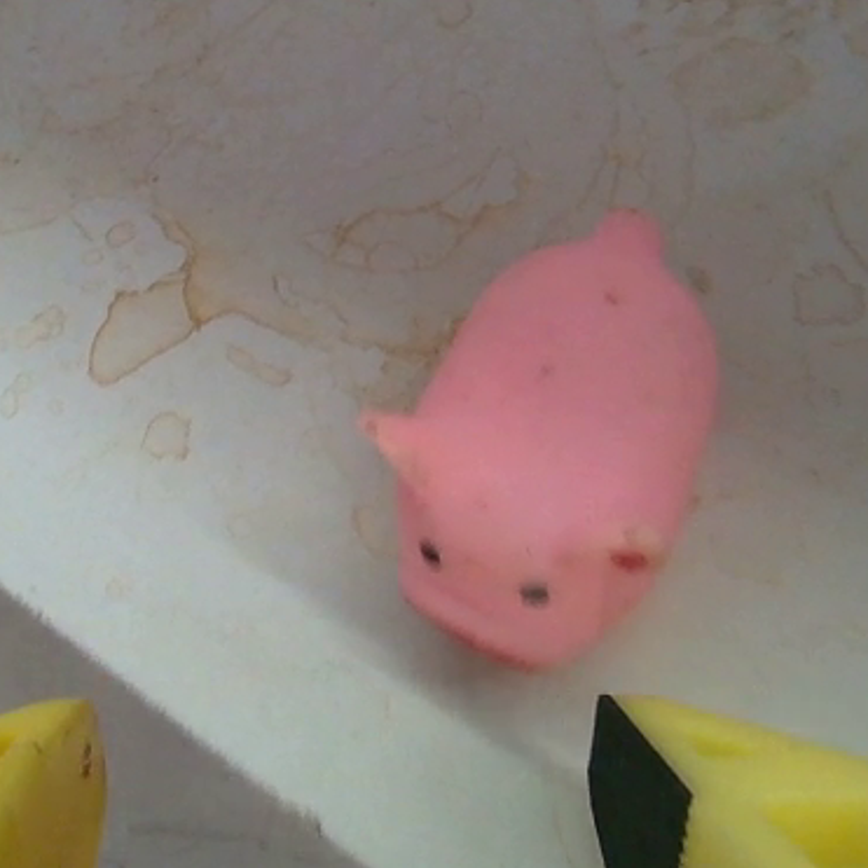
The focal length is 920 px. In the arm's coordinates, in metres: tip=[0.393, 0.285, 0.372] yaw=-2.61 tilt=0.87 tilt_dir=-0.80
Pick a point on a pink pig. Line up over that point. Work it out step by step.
Pink pig: at (565, 452)
Where the gripper would land: (393, 748)
Gap right in the picture ≈ 0.025 m
Gap up in the picture ≈ 0.026 m
Picture right, in the arm's axes = (cos(yaw), sin(yaw)) = (cos(-2.61), sin(-2.61)) = (-0.862, -0.507)
Picture up, in the arm's axes = (-sin(yaw), cos(yaw)) = (0.507, -0.862)
Move = gap right · picture right + gap up · picture up = 0.025 · (-0.862, -0.507) + 0.026 · (0.507, -0.862) = (-0.008, -0.035) m
Target = tip + move = (0.393, 0.285) + (-0.008, -0.035) = (0.385, 0.250) m
Distance to move = √((-0.008)² + (-0.035)²) = 0.036 m
Lined up before the move (within 0.02 m)? 0.036 ≥ 0.02, so no
